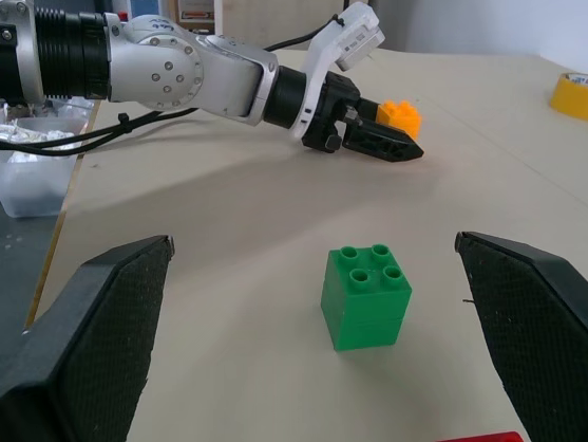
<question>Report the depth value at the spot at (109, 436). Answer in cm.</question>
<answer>Roughly 6.8 cm.</answer>
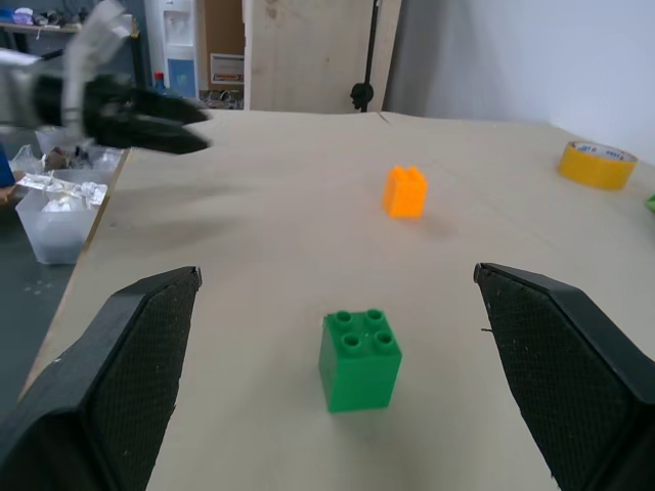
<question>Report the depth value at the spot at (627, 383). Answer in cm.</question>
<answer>Roughly 5.8 cm.</answer>
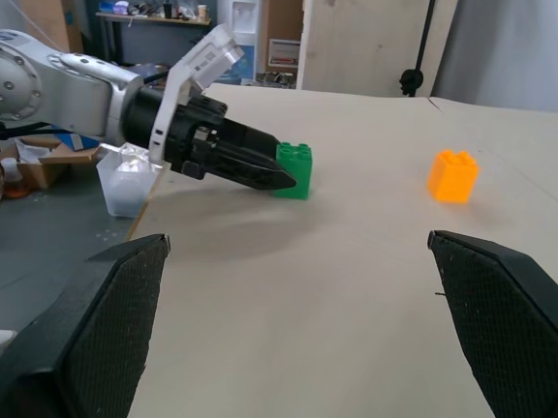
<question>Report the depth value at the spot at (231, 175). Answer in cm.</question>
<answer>Roughly 29.9 cm.</answer>
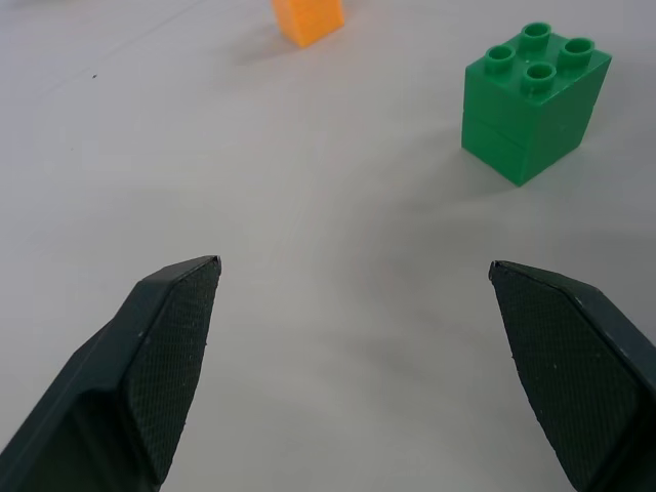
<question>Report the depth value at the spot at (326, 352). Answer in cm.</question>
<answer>Roughly 13.2 cm.</answer>
